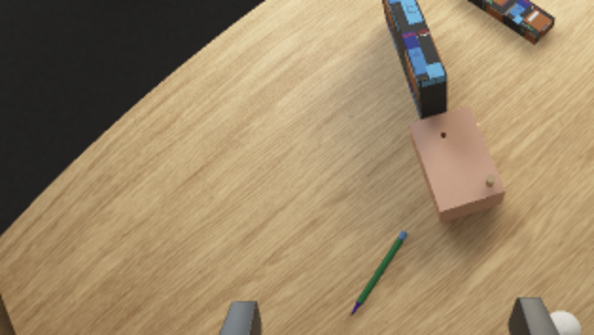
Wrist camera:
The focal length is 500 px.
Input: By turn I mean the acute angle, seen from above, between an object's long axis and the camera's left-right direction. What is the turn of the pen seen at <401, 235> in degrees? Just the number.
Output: 54
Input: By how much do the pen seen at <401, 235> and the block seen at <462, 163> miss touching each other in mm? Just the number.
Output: 36
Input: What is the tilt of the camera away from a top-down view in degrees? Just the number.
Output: 29
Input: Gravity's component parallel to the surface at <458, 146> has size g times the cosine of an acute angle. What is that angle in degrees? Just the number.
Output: 90
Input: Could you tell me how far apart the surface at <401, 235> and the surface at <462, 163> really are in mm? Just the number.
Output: 98
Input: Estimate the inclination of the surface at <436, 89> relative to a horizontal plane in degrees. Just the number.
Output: 90
